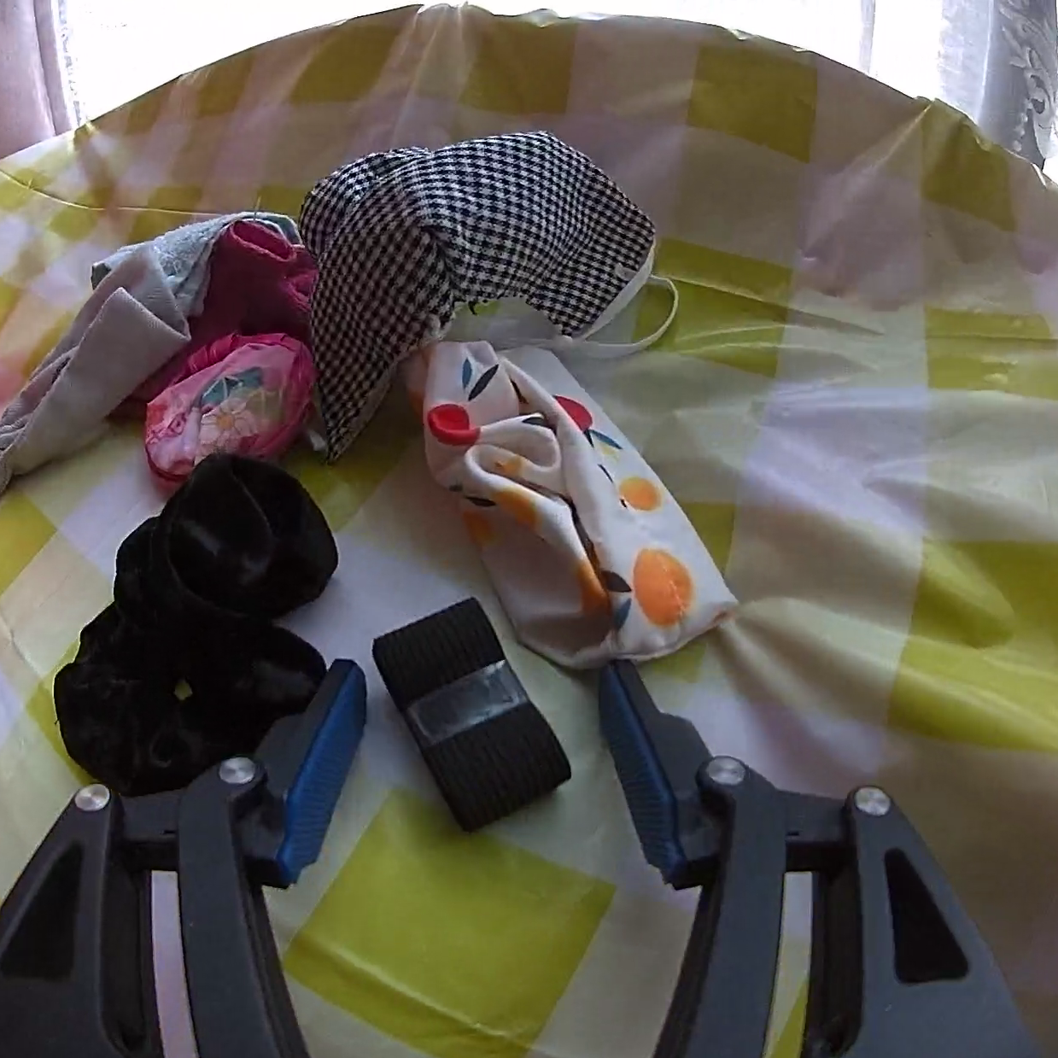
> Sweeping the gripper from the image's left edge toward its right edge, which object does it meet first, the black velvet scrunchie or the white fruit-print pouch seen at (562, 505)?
the black velvet scrunchie
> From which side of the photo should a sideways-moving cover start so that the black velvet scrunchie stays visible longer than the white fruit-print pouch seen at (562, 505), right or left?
right
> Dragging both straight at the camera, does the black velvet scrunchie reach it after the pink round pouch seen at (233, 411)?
no
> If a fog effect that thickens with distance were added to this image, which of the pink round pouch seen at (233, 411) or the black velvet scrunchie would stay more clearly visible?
the black velvet scrunchie
